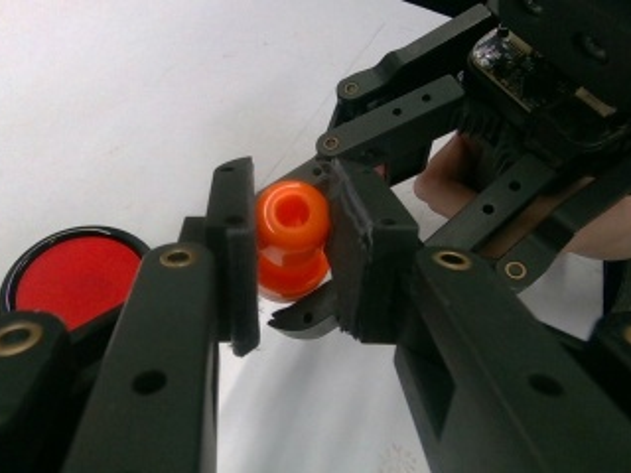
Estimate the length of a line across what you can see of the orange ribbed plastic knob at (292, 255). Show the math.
Actual size ≈ 2.9 cm
Edge pixels: (292, 182), (292, 298)
Apparent size = 298 - 182 = 116 px
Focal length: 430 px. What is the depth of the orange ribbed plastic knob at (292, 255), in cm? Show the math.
Depth = focal length · actual size / apparent size = 430 · 2.9 / 116 = 10.8 cm
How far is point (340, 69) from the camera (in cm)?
33.5
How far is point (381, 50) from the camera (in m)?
0.36
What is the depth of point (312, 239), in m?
0.10
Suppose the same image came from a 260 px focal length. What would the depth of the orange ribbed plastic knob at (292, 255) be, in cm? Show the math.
Depth = focal length · actual size / apparent size = 260 · 2.9 / 116 = 6.5 cm
